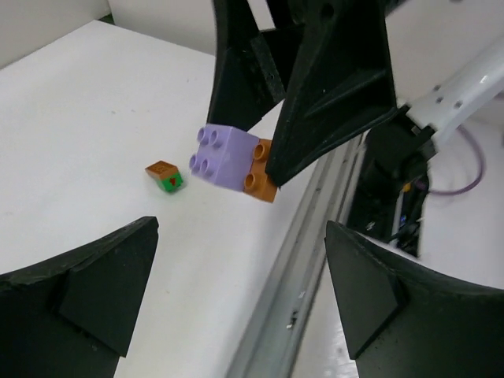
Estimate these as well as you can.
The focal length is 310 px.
Determine whether the tiny brown-and-green lego at (165, 176) is wider than 9.8 cm. Reply YES or NO. -> NO.
Give an estimate of the distance between the metal rail at (295, 260) and the tiny brown-and-green lego at (165, 176). In cm, please. -> Approx. 23.0 cm.
Which one is more distant from the lens: the held purple lego at (225, 157) or the metal rail? -> The metal rail.
